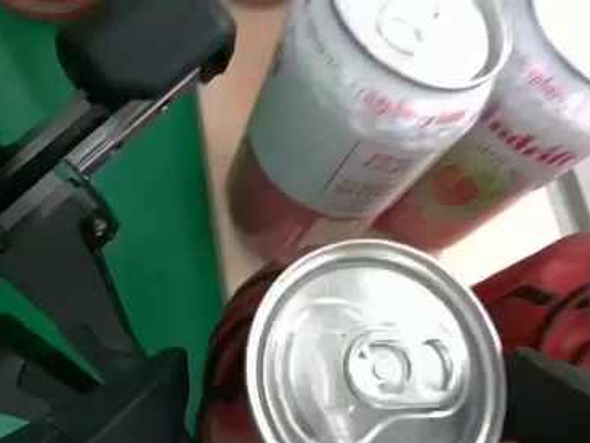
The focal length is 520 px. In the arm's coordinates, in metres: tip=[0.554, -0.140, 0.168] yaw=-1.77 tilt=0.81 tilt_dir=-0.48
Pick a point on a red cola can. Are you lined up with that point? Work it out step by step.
Red cola can: at (358, 400)
Spot straight below the gripper: (357, 372)
Offset right in the picture ≈ -0.007 m
Offset up in the picture ≈ -0.009 m
Picture right, in the arm's axes = (cos(yaw), sin(yaw)) = (cos(-1.77), sin(-1.77)) = (-0.198, -0.980)
Picture up, in the arm's axes = (-sin(yaw), cos(yaw)) = (0.980, -0.198)
Move = offset right × picture right + offset up × picture up = -0.007 × (-0.198, -0.980) + (-0.009) × (0.980, -0.198) = (-0.007, 0.009) m
New position = tip + move = (0.554, -0.140) + (-0.007, 0.009) = (0.547, -0.131) m
Length of the move = √((-0.007)² + 0.009²) = 0.011 m
Lined up (within 0.02 m)? 0.011 < 0.02, so yes
